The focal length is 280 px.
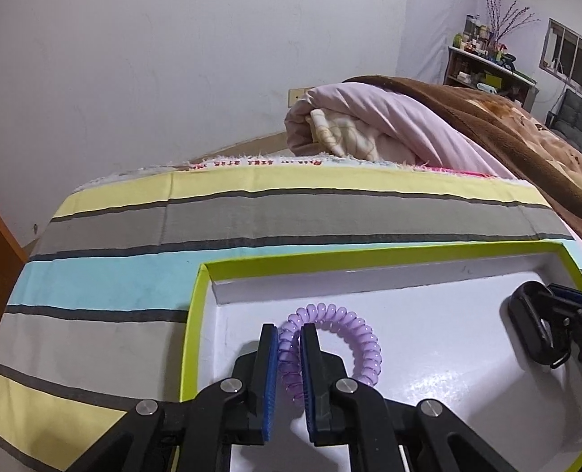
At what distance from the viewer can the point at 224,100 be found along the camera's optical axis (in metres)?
1.014

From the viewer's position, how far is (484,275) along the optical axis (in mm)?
159

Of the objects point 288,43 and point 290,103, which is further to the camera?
point 290,103

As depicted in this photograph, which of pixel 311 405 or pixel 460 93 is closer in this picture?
pixel 311 405

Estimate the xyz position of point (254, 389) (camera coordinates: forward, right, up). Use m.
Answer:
(0.073, -0.011, -0.046)

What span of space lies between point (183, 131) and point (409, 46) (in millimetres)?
1479

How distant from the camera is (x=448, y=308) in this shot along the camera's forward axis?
0.471 feet

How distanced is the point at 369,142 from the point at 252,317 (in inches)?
16.21

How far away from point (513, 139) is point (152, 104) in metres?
1.101

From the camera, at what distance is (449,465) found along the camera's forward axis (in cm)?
3.7

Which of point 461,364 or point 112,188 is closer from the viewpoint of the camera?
point 461,364

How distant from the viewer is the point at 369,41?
3.891 ft

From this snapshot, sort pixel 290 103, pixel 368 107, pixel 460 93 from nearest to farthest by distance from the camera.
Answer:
1. pixel 368 107
2. pixel 460 93
3. pixel 290 103

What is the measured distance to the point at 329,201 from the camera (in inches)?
8.27

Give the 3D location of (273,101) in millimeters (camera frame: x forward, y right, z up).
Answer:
(1148, -79, 614)

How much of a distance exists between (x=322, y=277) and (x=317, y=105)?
0.467 metres

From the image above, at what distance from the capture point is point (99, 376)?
10.7 cm

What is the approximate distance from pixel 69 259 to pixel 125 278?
0.065 m

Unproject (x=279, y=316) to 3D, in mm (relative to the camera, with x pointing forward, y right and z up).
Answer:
(140, -6, -42)

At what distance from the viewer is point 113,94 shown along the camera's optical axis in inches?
28.70

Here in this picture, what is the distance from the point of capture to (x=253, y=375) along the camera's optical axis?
0.080 m

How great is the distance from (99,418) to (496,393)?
0.705ft

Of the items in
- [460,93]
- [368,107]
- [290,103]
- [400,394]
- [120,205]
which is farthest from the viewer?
[290,103]
